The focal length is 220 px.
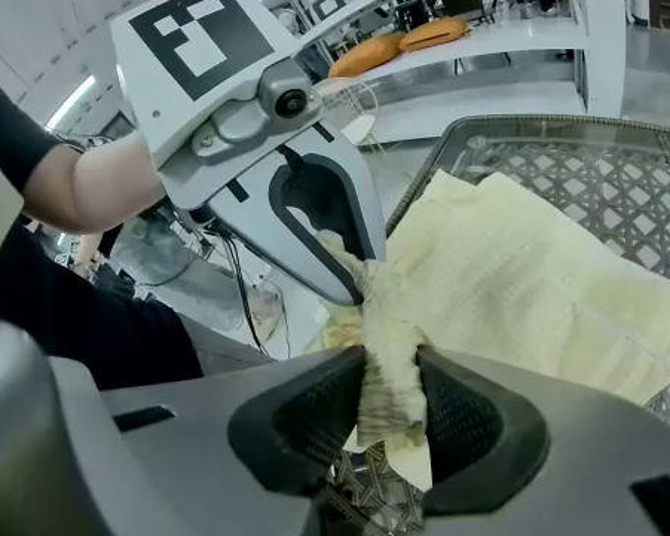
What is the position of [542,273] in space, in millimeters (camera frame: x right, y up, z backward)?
(169, -10, -137)

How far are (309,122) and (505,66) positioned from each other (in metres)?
1.83

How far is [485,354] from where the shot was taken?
0.14m

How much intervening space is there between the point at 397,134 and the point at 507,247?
157.4cm

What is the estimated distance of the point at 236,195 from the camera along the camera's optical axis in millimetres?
114

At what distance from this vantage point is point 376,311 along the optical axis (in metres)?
0.13

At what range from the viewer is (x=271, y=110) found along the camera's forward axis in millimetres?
100

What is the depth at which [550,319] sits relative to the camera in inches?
4.76

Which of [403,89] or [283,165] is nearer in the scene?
[283,165]

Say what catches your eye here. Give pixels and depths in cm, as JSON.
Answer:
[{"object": "waistband", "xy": [389, 370], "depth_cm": 10.3}]

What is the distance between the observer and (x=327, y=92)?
126.0cm

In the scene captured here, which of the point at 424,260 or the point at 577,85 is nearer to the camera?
the point at 424,260

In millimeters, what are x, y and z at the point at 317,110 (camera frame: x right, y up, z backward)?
(-15, 95, -121)

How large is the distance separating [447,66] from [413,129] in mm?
767

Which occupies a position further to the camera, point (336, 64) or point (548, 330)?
point (336, 64)

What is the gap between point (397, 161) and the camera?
1.46 meters

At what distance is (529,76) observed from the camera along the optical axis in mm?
789

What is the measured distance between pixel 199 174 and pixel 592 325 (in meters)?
0.27
